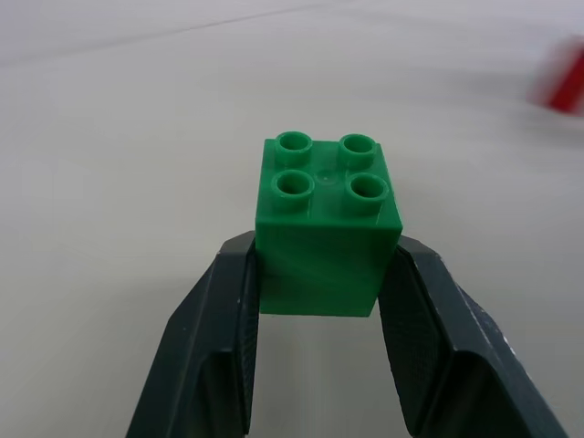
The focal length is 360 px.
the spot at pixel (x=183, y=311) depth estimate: 2.6 in
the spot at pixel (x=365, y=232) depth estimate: 3.0 in
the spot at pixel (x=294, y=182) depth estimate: 3.3 in
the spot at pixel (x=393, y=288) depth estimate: 3.2 in
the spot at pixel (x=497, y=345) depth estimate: 2.4 in
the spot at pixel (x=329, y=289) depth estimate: 3.5 in
